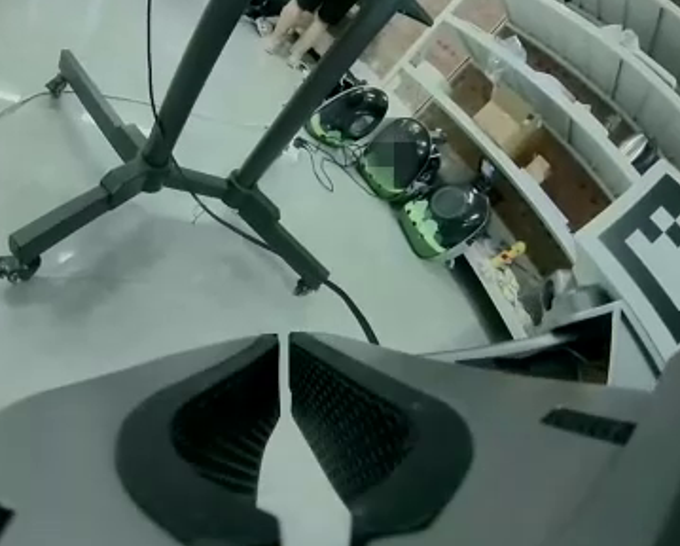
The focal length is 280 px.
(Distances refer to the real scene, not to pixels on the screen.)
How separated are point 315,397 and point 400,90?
112.35 inches

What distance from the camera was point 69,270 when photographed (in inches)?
13.84

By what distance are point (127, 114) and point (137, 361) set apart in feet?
2.169

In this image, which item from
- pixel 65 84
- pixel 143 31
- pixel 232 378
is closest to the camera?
pixel 232 378

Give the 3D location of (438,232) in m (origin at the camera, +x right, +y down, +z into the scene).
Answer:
(0.461, -0.176, 1.345)

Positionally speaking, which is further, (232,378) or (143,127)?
(143,127)

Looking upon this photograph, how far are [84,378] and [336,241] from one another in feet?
2.651

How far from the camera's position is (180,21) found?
111.1cm

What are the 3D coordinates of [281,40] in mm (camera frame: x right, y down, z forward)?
(-416, -1919, 1854)

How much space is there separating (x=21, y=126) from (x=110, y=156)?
0.738ft

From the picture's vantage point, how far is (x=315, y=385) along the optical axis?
4.26 inches

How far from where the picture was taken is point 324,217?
3.376 ft

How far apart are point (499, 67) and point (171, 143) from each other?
5.793 feet

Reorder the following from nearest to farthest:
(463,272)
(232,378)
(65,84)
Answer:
(232,378)
(65,84)
(463,272)

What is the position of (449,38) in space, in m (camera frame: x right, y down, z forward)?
(1.084, -1.946, 1.984)

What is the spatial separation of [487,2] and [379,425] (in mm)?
2995

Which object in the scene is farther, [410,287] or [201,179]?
[410,287]

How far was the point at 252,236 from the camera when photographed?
2.335ft

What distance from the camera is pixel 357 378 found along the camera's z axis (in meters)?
0.086

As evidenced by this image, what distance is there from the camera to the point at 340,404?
0.094 m

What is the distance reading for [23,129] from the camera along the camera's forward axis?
0.326 meters

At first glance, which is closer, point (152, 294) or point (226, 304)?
point (152, 294)

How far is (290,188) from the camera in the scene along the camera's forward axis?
968 mm
